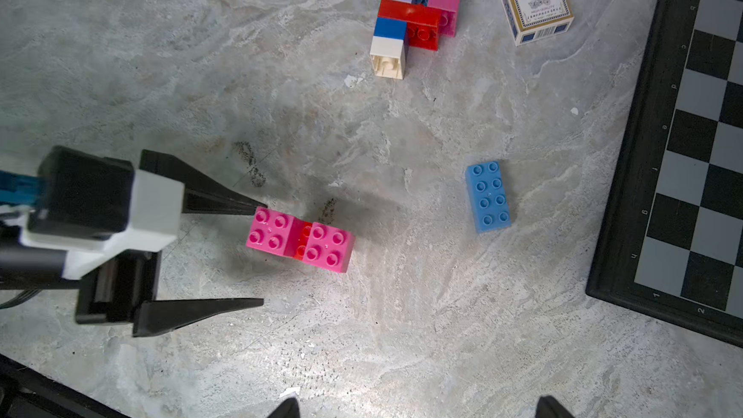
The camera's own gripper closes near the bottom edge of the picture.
sideways + vertical offset from gripper axis to the blue brick at (487,198)
Measure in inches. Leave out the unit. Count left and down as positive.
(-3, 0)
Along the approach direction, how far is the chessboard at (726,173) past the fingertips? Measure in inches. Leave out the unit.
8
Should the gripper go up or down in the onboard camera view so it's aimed squarely at the white-and-blue card box at (538,16)?
up
In the tool frame, what's the up-or-down component of the offset to the chessboard at (726,173) from the tool axis? Measure in inches. Leave out the unit. Positive means down.
-1
How far do the fingertips need to slide left or right to match up with the white-and-blue card box at (538,16)? Measure in inches. Leave out the unit. Count left as positive.
-5
